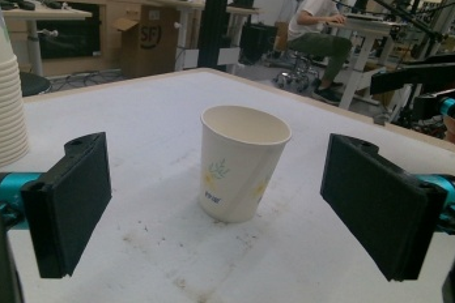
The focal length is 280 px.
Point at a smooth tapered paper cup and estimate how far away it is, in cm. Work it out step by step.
Pixel: (260, 128)
Edge pixels: (243, 220), (247, 107)
Size in pixels = √((247 − 243)² + (220 − 107)²) = 113 px
Real size ≈ 9.6 cm
Depth = focal length × real size / size in pixels = 280 × 9.6 / 113 = 23.8 cm
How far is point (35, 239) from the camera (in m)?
0.068
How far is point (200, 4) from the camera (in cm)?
205.3
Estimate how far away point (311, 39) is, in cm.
280.1
